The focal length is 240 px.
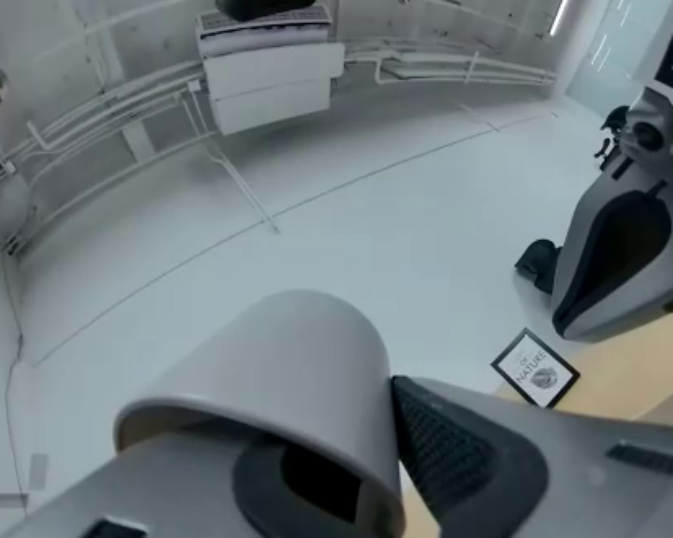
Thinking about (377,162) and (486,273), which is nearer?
(486,273)

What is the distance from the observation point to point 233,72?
1130 mm

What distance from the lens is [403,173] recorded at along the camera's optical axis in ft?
4.857

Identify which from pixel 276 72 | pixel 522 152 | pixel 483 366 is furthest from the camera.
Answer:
pixel 522 152

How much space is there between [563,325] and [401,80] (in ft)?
7.328

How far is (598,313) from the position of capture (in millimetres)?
89

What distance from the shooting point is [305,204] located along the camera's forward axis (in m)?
1.321

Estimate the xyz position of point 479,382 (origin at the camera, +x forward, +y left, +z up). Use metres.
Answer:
(0.827, -0.554, -0.460)

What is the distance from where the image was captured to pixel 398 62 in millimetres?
1556

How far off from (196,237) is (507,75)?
3789mm

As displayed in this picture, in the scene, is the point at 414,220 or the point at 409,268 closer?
the point at 409,268

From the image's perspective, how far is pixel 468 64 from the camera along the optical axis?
5.981 ft

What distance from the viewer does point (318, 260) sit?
1.135 metres

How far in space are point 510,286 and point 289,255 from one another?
110.6 cm

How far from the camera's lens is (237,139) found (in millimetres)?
1678

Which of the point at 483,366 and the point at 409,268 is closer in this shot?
the point at 483,366

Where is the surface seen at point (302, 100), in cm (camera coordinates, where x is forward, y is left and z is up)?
(147.8, 26.1, 113.6)

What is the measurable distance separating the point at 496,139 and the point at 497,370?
2.246 meters

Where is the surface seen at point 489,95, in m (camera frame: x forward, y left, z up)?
(2.544, -2.043, 2.428)

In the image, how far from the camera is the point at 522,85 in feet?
10.626

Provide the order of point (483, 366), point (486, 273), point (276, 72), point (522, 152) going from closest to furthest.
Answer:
point (483, 366)
point (486, 273)
point (276, 72)
point (522, 152)

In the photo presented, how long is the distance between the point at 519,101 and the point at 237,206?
4.070 metres

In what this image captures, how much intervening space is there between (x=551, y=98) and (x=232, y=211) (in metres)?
5.804
